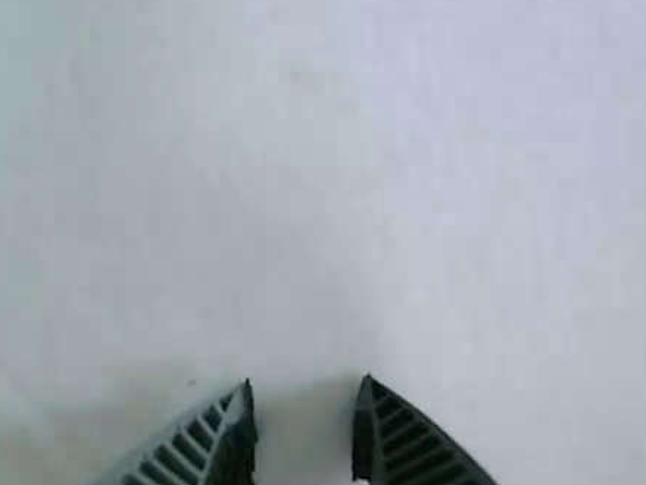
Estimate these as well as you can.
Pixel column 570, row 125 appears at a camera distance of 14.8 cm.
Pixel column 156, row 87 is at a depth of 14.1 cm.
The 3D distance between pixel column 219, row 207 and pixel column 130, row 63 comes to 3.5 cm.
Pixel column 459, row 372 is at a depth of 14.5 cm.
The vector from pixel column 570, row 125 to pixel column 194, row 152 has a length of 8.0 cm.
The segment joining pixel column 174, row 84 and pixel column 459, row 372 has a length of 8.7 cm.
Pixel column 194, row 152 lies at roughly 14.1 cm from the camera.
